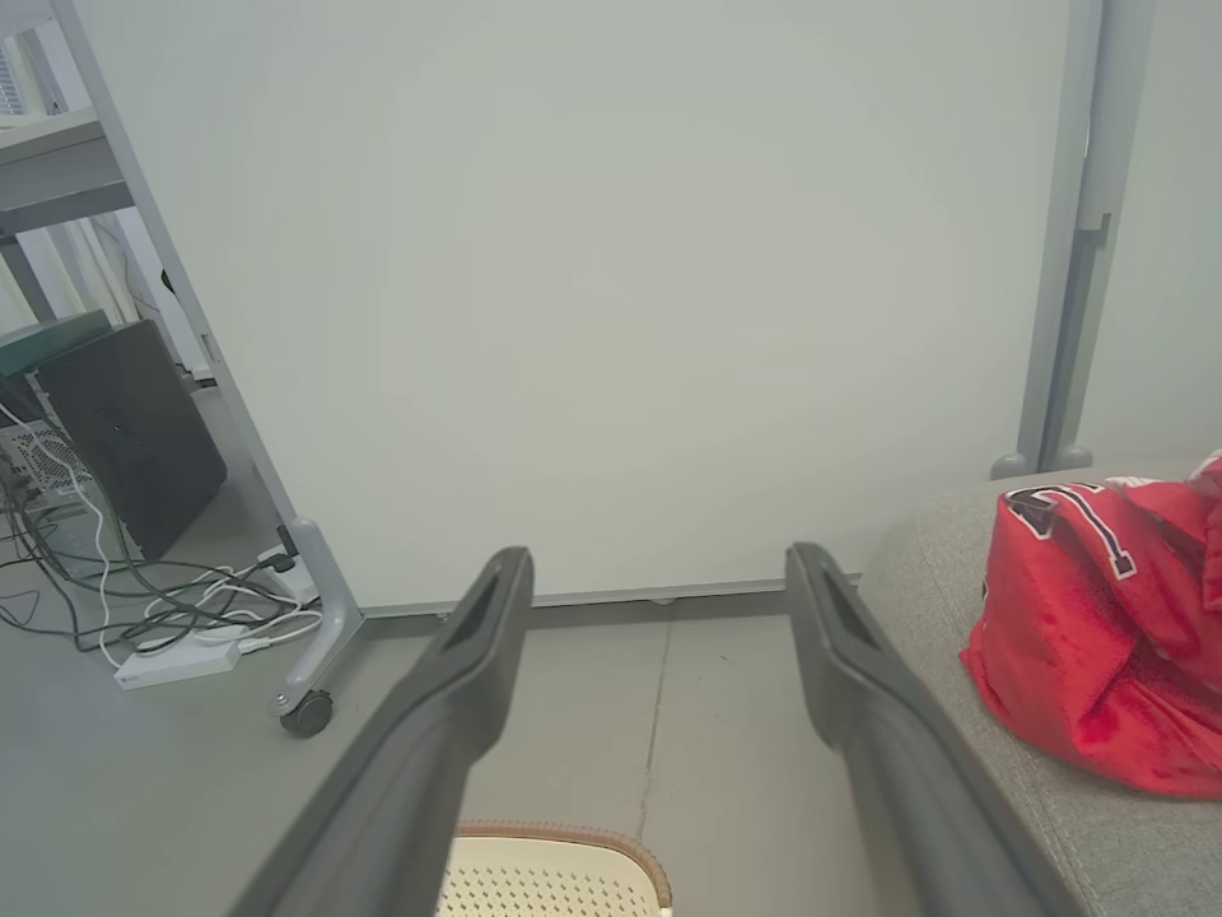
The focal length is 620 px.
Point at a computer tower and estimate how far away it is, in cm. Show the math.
Location: (99, 392)
Endpoints: (49, 358), (150, 560)
Apparent size = √((150 − 49)² + (560 − 358)²) = 226 px
Actual size ≈ 46.4 cm
Distance = focal length × actual size / apparent size = 620 × 46.4 / 226 = 127.3 cm
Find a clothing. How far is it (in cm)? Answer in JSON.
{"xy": [1214, 651], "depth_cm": 25.1}
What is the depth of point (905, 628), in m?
0.43
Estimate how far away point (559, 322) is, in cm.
73.0
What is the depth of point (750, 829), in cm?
65.4
